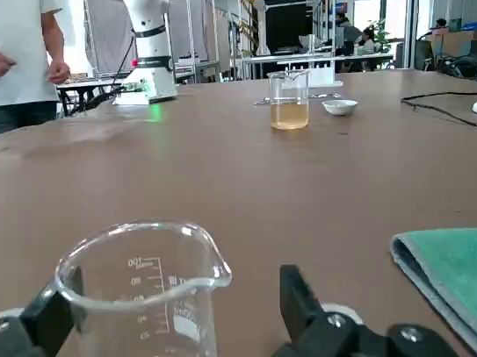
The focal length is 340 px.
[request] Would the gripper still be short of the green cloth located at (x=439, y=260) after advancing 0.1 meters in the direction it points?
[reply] nope
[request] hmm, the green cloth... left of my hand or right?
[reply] right
